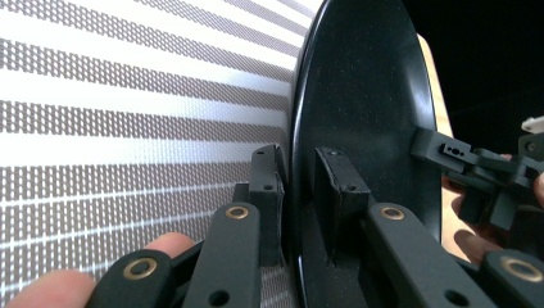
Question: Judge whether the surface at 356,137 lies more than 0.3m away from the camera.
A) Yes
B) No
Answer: B

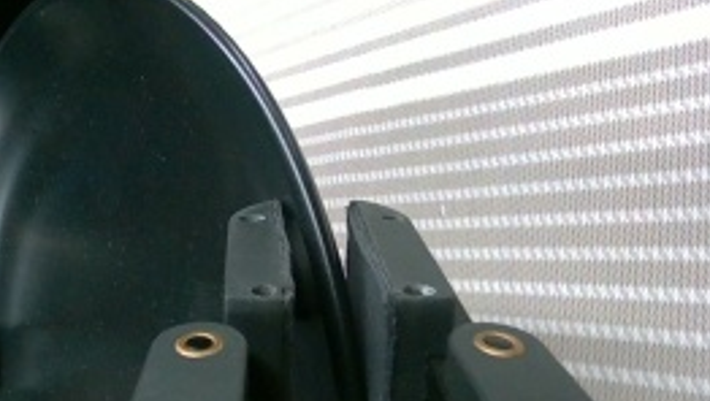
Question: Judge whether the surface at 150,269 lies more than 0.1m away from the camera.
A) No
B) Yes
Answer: B

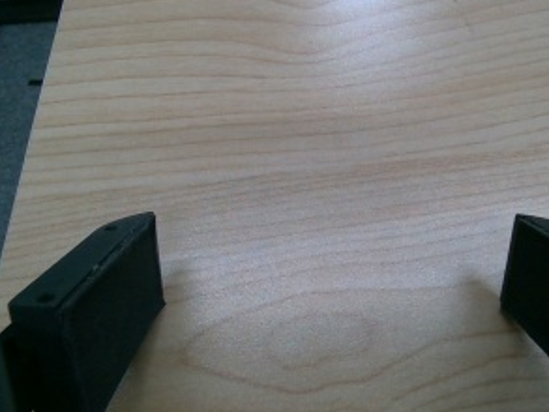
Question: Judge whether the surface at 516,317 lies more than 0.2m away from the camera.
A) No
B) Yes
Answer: A

